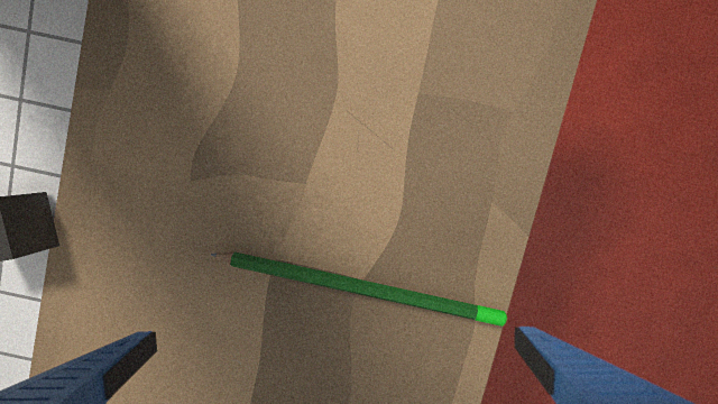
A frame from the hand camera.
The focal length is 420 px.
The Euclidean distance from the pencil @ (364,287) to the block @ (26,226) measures 15.8 centimetres.
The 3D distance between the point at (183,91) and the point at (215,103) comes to 1.7 centimetres.
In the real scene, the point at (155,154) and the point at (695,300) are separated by 106.3 centimetres, point to point.
